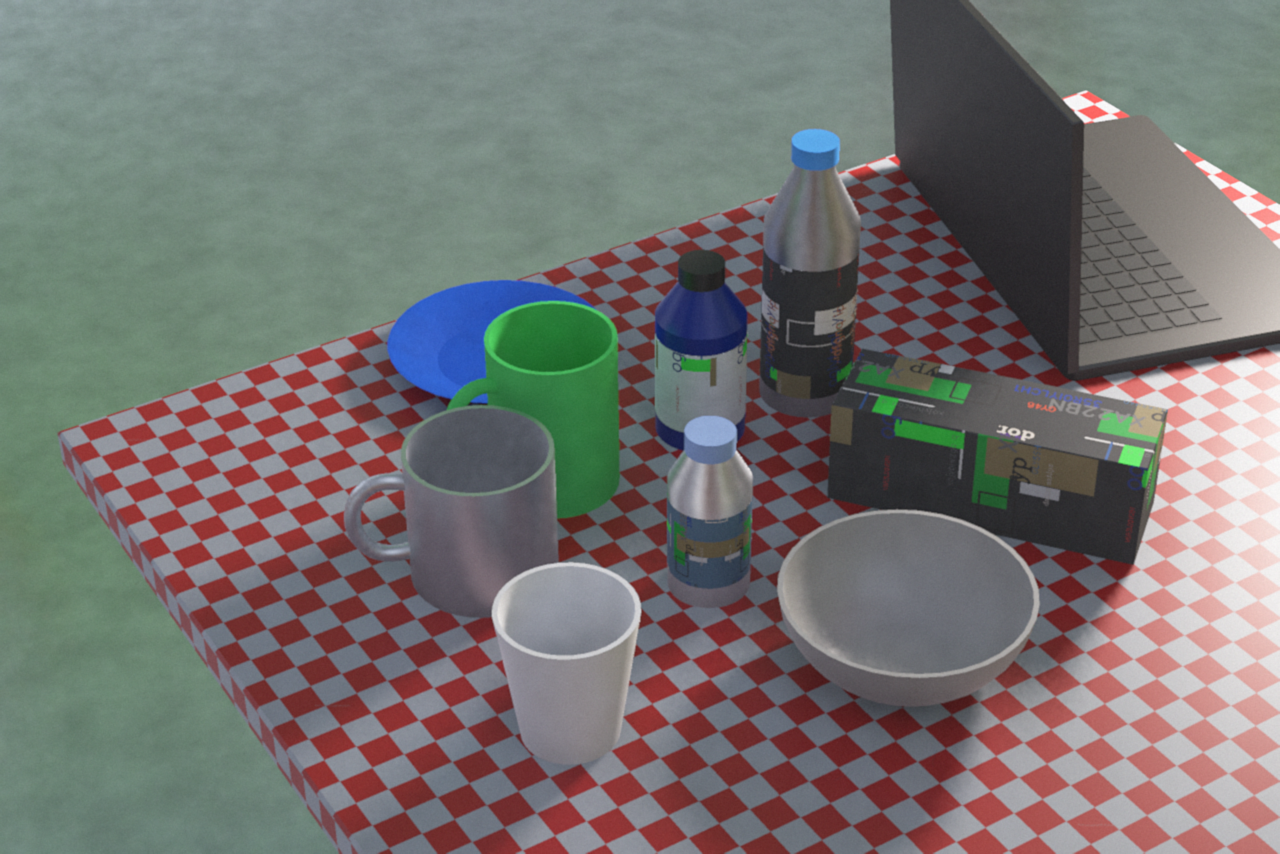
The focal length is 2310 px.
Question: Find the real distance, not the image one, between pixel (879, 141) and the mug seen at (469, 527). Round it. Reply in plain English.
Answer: Pixel (879, 141) and the mug seen at (469, 527) are 7 ft apart.

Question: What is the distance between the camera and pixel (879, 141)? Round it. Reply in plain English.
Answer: From the lens, pixel (879, 141) is about 11 ft away.

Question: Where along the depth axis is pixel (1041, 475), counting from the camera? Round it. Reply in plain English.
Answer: Measured from the camera, pixel (1041, 475) is 5 ft away.

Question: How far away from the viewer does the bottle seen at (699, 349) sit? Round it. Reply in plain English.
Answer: The distance between the lens and the bottle seen at (699, 349) is 5 ft.

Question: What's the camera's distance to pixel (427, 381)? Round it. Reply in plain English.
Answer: In camera coordinates, pixel (427, 381) has a depth of 5 ft.

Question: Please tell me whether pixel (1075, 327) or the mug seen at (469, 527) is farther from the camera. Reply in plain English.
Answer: Of pixel (1075, 327) and the mug seen at (469, 527), the one sitting further away is pixel (1075, 327).

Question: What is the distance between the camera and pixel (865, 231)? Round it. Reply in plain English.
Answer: The camera depth at pixel (865, 231) is 6 ft.

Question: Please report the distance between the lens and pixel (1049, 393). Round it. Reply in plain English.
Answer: Pixel (1049, 393) has a depth from the camera of 5 ft.

